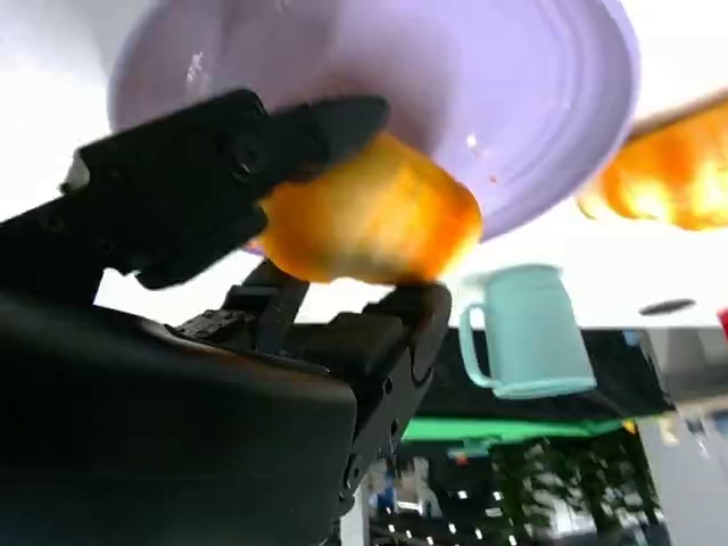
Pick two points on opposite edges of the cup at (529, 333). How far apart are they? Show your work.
Actual size ≈ 9.2 cm
Edges: (461, 351), (574, 322)
Size in the image = √((574 - 461)² + (351 - 322)²) = 117 px
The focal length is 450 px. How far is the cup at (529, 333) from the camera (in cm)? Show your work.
Depth = focal length · actual size / size in the image = 450 · 9.2 / 117 = 35.4 cm
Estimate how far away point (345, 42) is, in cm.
15.6
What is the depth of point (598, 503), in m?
3.598
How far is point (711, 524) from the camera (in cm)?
195.0
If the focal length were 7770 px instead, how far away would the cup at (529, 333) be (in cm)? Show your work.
Depth = focal length · actual size / size in the image = 7770 · 9.2 / 117 = 611.0 cm
